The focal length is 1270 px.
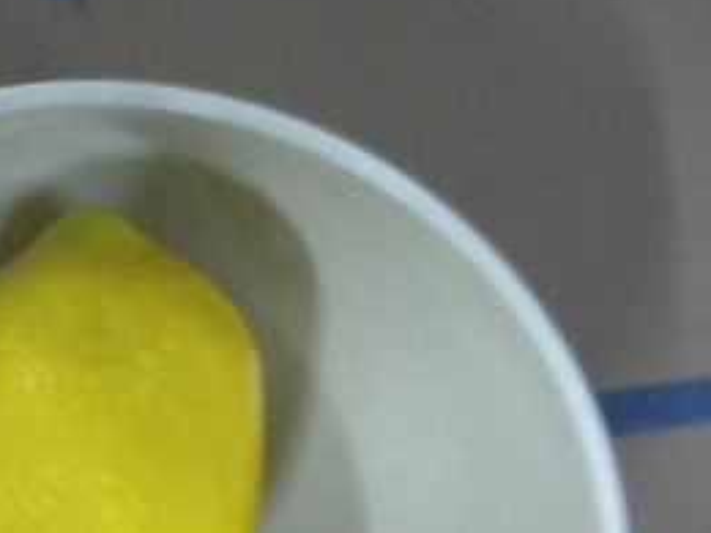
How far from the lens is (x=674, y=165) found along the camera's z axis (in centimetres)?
24.9

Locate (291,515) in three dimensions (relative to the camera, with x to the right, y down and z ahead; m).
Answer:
(-0.013, 0.050, 0.263)

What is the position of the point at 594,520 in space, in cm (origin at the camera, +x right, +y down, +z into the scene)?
(3.4, 3.6, 19.1)

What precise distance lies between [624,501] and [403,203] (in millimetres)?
117

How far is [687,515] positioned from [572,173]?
7.4cm

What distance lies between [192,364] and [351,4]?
78mm

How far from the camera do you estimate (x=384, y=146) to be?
0.800 feet

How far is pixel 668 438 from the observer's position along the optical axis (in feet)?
0.864

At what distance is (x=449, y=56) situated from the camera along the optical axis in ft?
0.789

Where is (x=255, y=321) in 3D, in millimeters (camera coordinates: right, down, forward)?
(-20, 11, 250)

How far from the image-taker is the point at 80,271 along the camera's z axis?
202 mm

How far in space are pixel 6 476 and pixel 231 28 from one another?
93 mm

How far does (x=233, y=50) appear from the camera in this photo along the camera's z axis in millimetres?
237

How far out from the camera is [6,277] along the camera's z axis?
0.669 ft

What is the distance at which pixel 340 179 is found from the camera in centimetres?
18.6

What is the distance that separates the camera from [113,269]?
0.204 m

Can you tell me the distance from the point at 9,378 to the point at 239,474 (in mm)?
40
